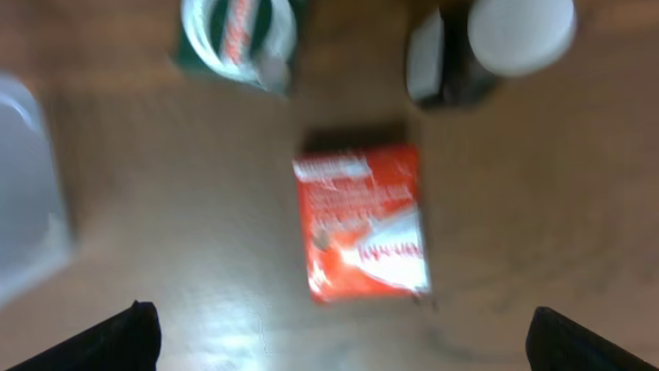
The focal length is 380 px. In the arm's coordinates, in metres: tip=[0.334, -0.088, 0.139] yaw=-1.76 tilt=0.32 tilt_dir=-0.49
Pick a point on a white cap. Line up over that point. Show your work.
White cap: pixel (523, 19)
Where the gripper would land: (322, 233)
Error right in the image ≈ 0.064 m
Error up in the image ≈ 0.091 m
Image right, in the arm's axes = (cos(yaw), sin(yaw)) = (cos(-1.76), sin(-1.76)) = (-0.188, -0.982)
Image up, in the arm's axes = (-sin(yaw), cos(yaw)) = (0.982, -0.188)
Move = error right × image right + error up × image up = 0.064 × (-0.188, -0.982) + 0.091 × (0.982, -0.188) = (0.077, -0.080) m
Goal = tip + move = (0.334, -0.088) + (0.077, -0.080) = (0.411, -0.168) m
Length of the move = √(0.077² + (-0.080)²) = 0.111 m
Already lined up (within 0.02 m)? 0.111 ≥ 0.02, so no
